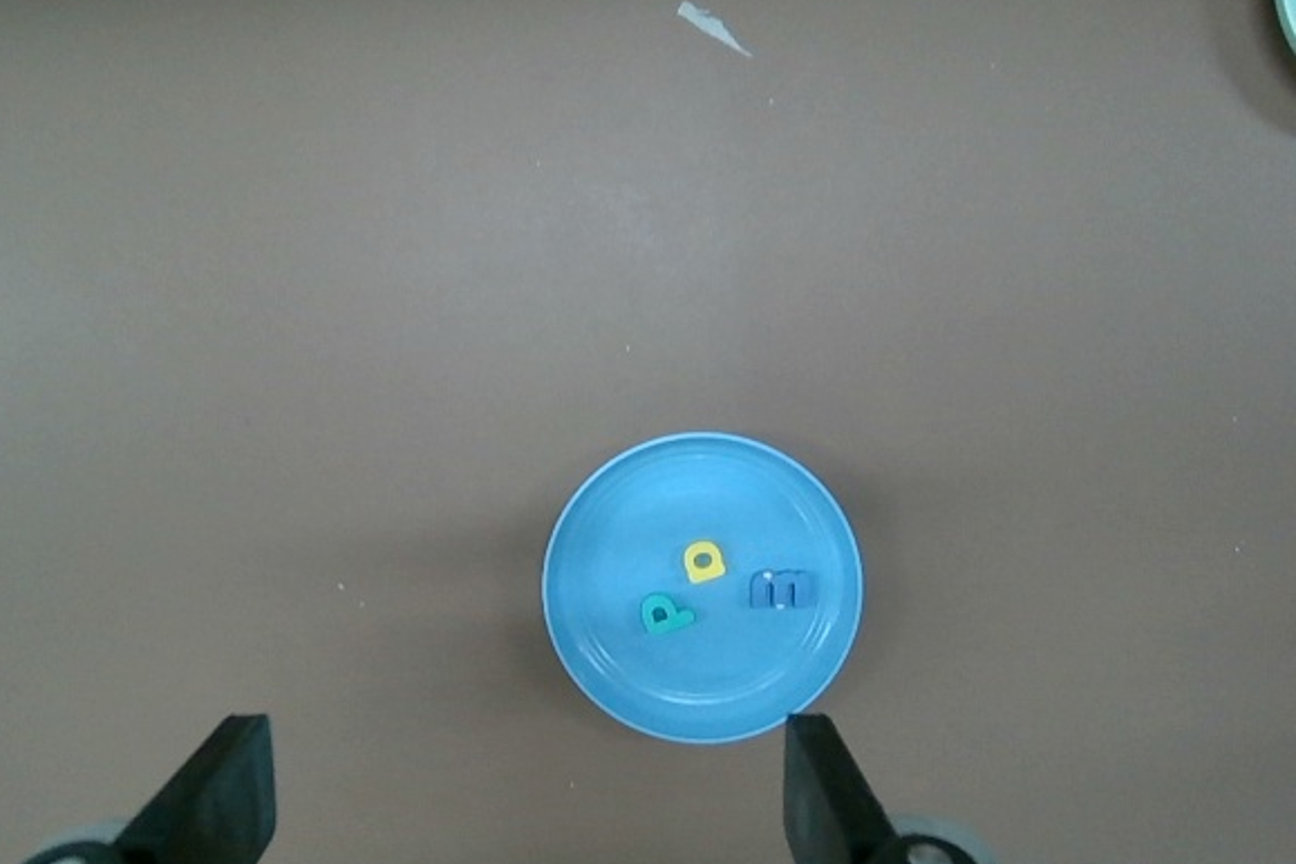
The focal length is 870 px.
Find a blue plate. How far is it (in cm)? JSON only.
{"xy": [686, 652], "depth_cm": 55.8}
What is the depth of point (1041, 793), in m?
0.561
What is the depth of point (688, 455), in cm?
54.5
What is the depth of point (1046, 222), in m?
0.535
